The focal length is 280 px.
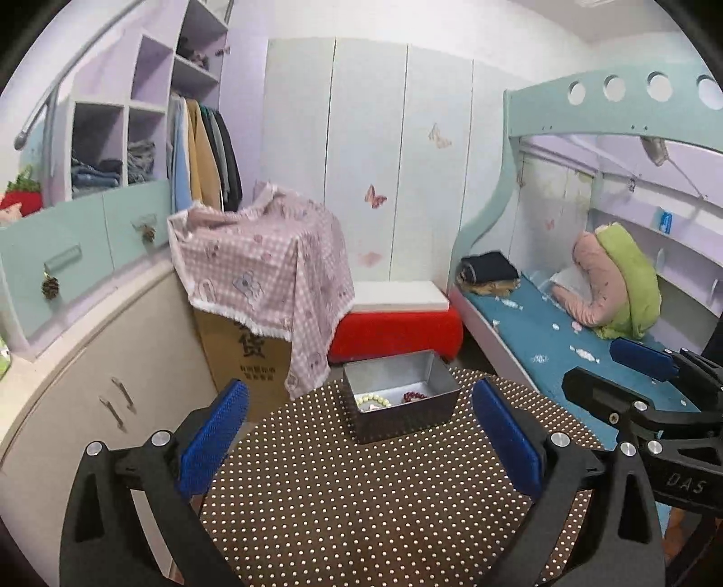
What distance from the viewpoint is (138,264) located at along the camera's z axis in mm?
696

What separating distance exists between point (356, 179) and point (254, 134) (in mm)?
619

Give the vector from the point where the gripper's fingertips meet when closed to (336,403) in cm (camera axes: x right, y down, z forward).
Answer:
(-4.0, 11.8, 27.5)

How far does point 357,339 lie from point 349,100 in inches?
51.03

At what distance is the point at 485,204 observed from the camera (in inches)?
59.27

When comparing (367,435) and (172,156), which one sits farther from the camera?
(172,156)

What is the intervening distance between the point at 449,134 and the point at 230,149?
118.0 cm

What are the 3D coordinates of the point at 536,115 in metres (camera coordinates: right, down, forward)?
(0.884, -0.955, 0.976)

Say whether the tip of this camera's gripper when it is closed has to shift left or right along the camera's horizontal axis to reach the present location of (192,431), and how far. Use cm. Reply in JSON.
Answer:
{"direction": "left", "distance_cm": 5.7}

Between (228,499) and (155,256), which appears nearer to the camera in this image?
(228,499)

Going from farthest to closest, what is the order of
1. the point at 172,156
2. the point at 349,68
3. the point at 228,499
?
1. the point at 349,68
2. the point at 172,156
3. the point at 228,499

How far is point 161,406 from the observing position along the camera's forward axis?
2.164ft

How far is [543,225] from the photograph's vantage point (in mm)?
1562

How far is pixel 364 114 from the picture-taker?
1.253m

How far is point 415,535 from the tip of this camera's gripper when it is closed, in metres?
0.238

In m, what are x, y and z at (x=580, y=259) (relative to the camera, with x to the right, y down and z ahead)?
(1.265, -0.254, 1.250)

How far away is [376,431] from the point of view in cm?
33.0

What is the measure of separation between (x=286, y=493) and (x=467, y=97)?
1.835 m

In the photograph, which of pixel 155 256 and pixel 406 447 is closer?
pixel 406 447

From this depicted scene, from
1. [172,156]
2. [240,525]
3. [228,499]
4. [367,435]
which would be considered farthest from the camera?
[172,156]

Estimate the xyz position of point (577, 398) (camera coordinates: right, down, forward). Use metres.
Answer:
(0.105, 0.047, 0.102)

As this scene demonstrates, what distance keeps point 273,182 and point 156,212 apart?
0.752 metres

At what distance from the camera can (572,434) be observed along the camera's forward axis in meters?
0.314

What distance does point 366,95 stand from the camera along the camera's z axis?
1201 mm

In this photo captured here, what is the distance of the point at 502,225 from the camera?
1.559 m

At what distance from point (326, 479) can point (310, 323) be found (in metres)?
0.592

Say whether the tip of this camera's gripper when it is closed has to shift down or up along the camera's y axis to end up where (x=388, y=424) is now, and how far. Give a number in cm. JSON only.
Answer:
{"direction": "down", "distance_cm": 11.9}
